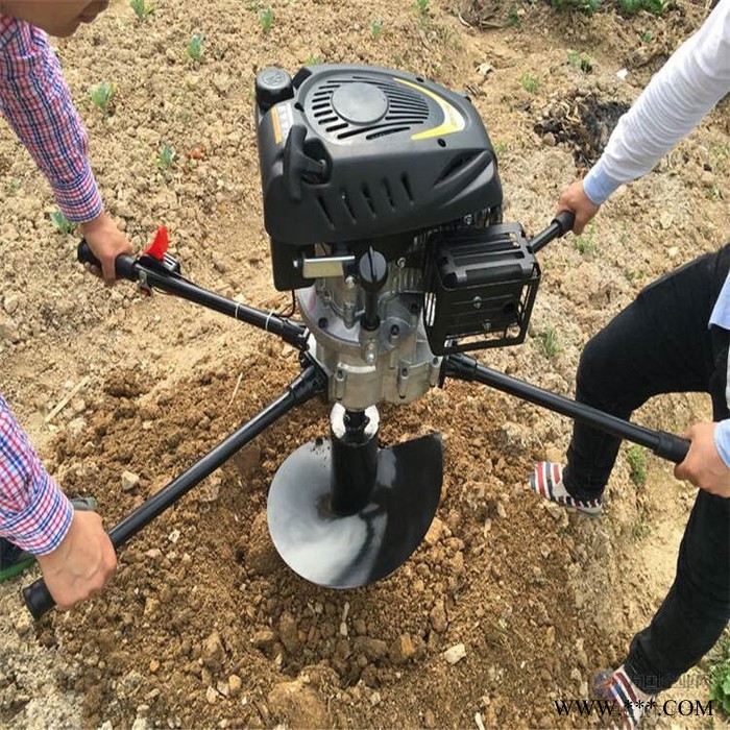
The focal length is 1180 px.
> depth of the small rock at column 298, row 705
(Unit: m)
2.14 m or so.
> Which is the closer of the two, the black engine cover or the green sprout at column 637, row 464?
Looks like the black engine cover.
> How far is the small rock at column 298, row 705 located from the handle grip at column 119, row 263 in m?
Roughly 0.86 m in a straight line.
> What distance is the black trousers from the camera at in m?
Its depth is about 2.21 m.
